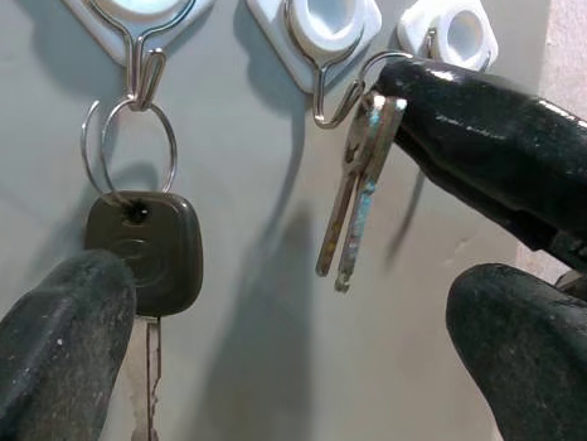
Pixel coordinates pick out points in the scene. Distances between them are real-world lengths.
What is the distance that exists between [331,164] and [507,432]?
11.6 centimetres

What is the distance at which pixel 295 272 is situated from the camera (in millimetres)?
178

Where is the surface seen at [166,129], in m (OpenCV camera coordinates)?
(-0.036, -0.026, 0.145)

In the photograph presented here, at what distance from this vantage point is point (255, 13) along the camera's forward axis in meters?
0.157

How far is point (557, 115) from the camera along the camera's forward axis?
13.6cm

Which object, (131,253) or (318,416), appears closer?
(131,253)

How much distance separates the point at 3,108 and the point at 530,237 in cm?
14.3

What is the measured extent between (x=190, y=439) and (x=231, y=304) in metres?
0.045

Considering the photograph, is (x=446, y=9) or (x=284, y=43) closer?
(x=284, y=43)

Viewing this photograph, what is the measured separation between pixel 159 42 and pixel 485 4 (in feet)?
0.463

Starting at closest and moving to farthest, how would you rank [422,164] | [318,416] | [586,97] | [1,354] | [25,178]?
1. [1,354]
2. [25,178]
3. [422,164]
4. [318,416]
5. [586,97]

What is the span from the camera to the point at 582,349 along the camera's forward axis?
7.0cm

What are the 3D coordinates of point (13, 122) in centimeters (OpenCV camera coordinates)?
(-6.9, -2.4, 12.2)

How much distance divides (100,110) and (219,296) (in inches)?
2.65

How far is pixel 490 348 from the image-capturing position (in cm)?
8.9

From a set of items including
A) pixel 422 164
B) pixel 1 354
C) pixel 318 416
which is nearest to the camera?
pixel 1 354

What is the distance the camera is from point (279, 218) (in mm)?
173

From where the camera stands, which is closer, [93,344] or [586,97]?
[93,344]

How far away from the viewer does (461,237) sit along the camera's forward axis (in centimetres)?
22.1

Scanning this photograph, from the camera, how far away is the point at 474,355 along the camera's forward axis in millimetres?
94

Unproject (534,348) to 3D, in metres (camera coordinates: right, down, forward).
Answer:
(0.035, 0.019, 0.077)

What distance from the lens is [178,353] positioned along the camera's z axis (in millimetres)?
156

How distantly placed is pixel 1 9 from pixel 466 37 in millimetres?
162
